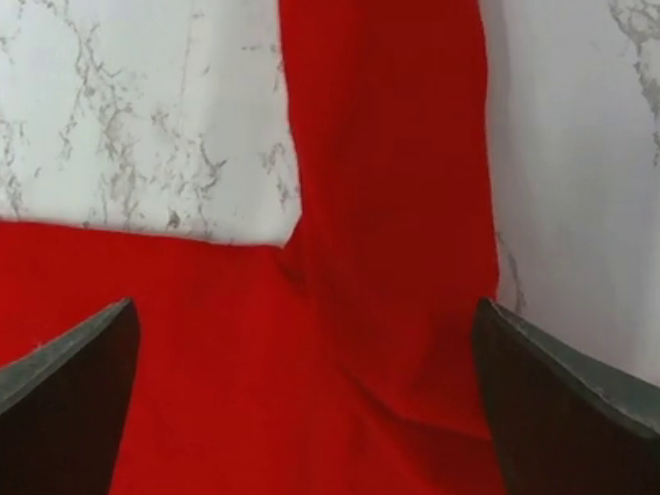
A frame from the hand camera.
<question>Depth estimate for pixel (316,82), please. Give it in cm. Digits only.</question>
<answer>17</answer>
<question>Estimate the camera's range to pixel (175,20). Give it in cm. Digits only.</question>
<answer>22</answer>
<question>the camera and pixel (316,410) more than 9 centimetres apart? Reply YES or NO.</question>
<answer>YES.</answer>
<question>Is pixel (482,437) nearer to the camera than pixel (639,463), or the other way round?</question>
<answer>pixel (639,463)</answer>
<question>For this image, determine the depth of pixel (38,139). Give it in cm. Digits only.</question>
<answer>23</answer>
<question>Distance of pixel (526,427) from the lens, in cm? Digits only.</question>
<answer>12</answer>
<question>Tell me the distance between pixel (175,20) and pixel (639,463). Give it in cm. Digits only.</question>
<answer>20</answer>
